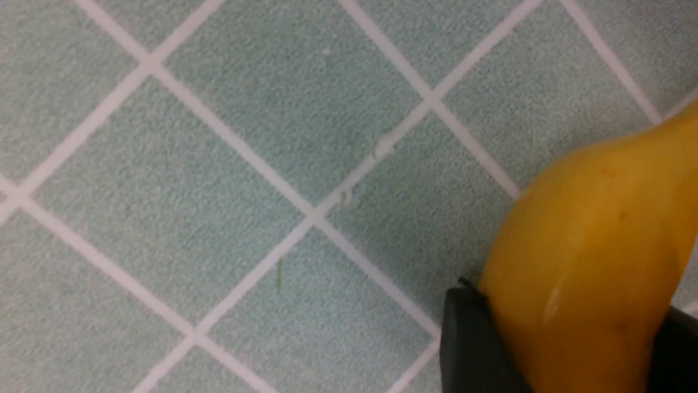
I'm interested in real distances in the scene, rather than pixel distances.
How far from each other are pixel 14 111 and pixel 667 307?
14.3 centimetres

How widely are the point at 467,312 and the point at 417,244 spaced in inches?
1.37

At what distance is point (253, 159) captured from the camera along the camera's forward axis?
12.2 cm

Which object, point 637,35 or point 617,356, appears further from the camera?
point 637,35

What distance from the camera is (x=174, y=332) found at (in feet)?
0.40

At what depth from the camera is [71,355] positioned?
119 mm

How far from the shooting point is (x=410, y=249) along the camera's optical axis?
0.441 feet

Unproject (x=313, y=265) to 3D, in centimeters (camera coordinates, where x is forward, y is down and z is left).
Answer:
(12.9, 1.6, 1.0)

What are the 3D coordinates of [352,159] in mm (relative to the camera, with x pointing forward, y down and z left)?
(127, -11, 0)

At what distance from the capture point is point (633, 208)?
0.09 metres

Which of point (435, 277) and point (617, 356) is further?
point (435, 277)

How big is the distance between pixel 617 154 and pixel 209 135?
0.294ft

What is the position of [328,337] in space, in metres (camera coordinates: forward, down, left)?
(0.133, 0.036, 0.007)

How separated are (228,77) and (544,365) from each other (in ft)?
0.30

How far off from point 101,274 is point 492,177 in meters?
0.10

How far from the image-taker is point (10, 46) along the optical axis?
10.6 centimetres

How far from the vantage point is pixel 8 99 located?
108 millimetres

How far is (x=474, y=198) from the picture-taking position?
0.447ft

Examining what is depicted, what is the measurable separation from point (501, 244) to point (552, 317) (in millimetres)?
20

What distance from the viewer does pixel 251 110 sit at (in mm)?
120

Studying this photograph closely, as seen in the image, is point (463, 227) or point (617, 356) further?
point (463, 227)
